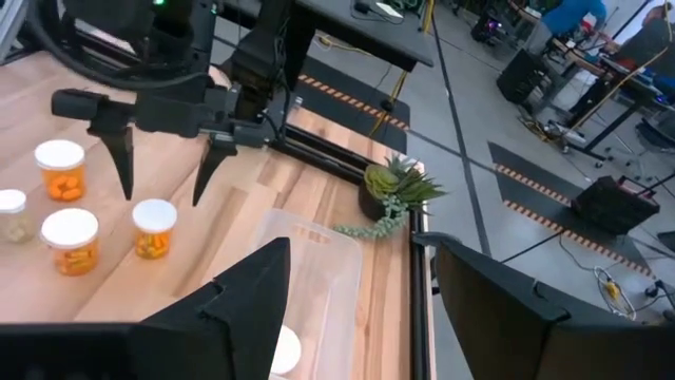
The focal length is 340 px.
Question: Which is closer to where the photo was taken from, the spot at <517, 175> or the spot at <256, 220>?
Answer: The spot at <256, 220>.

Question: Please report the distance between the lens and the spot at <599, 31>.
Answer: 3.87 m.

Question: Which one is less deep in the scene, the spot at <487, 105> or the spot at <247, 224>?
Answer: The spot at <247, 224>.

